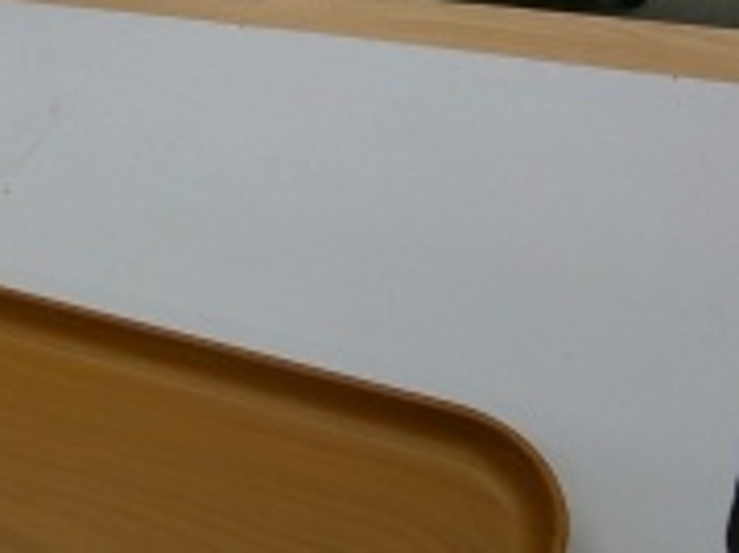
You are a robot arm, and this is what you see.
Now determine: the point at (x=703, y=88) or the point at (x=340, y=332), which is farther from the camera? point at (x=703, y=88)
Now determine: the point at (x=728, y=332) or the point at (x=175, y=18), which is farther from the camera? point at (x=175, y=18)
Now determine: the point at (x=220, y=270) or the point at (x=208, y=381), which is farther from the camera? point at (x=220, y=270)
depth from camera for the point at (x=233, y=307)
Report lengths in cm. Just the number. 28.7
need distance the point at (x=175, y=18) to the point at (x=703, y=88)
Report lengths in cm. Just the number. 25.0
